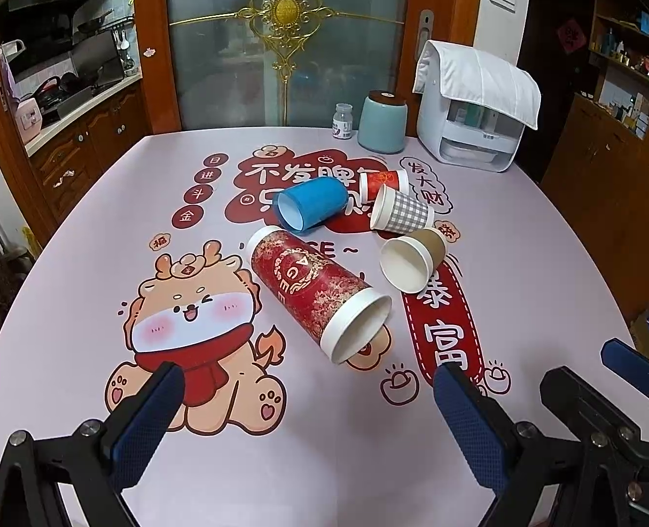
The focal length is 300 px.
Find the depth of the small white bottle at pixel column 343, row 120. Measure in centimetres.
approx. 68.1 centimetres
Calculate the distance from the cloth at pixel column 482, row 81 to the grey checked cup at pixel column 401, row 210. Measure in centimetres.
approx. 40.7 centimetres
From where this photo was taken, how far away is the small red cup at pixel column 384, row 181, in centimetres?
approx. 47.5 centimetres
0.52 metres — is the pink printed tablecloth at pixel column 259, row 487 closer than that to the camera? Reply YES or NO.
YES
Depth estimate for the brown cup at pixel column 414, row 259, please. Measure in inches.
approx. 14.5 inches
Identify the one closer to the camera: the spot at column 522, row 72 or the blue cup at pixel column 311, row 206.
the blue cup at pixel column 311, row 206
